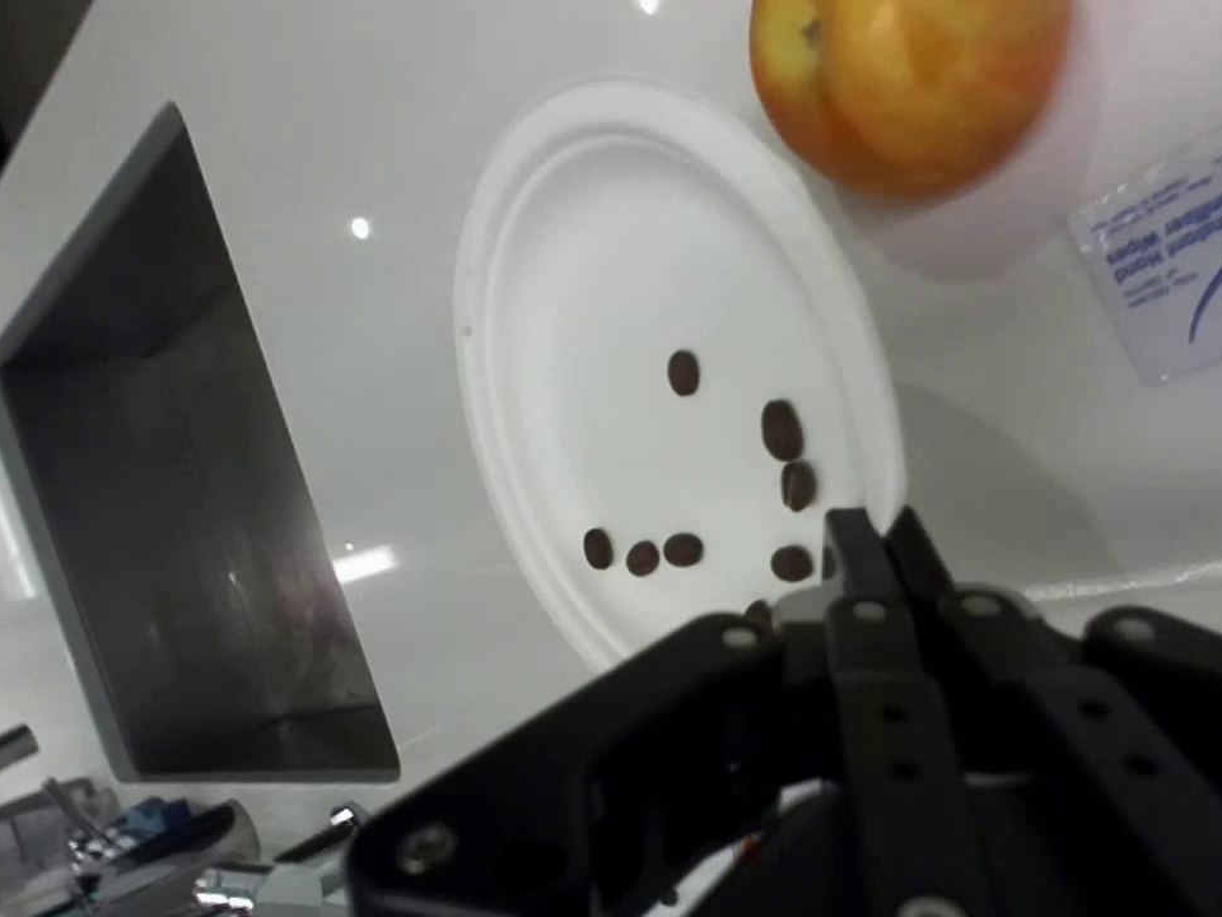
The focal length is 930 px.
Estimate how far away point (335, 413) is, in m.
0.504
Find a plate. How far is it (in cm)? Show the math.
Location: (612, 294)
Endpoints: (554, 95), (758, 600)
Span in the image = √((758 - 554)² + (600 - 95)²) = 545 px
True span ≈ 11.5 cm
Distance = focal length · true span / span in the image = 930 · 11.5 / 545 = 19.6 cm
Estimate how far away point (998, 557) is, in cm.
28.4
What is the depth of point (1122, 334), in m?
0.247
